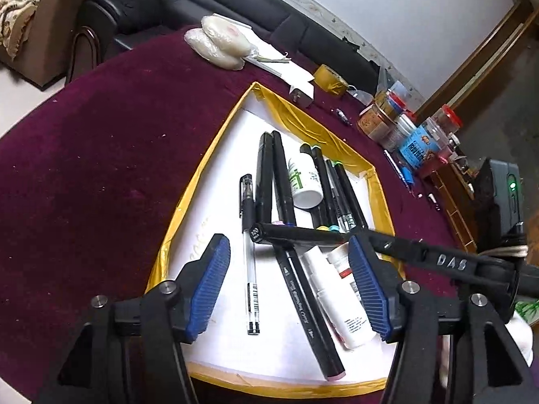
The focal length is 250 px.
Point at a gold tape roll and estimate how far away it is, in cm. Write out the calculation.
Position in the image: (331, 81)
Endpoints: (315, 70), (345, 92)
Apparent size = sqrt((345 - 315)**2 + (92 - 70)**2) = 37 px
Real size ~ 10.5 cm
Depth = focal length * real size / apparent size = 250 * 10.5 / 37 = 70.9 cm
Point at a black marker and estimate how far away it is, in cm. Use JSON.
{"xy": [301, 232], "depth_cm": 19.8}
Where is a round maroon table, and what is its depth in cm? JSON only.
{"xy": [99, 172], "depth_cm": 14.1}
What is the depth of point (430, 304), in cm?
6.5
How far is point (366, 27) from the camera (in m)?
1.517
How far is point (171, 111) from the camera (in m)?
0.230
